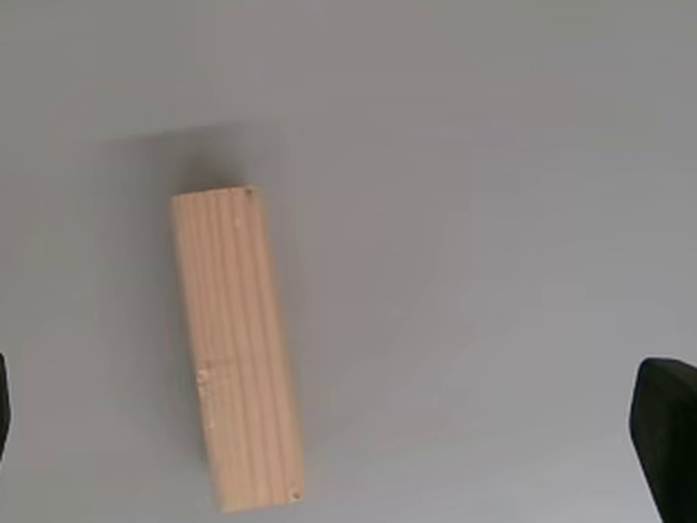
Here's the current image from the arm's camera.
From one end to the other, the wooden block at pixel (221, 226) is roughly 0.123 m.
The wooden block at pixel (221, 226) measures 0.036 m across.
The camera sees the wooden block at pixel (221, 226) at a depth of 0.328 m.
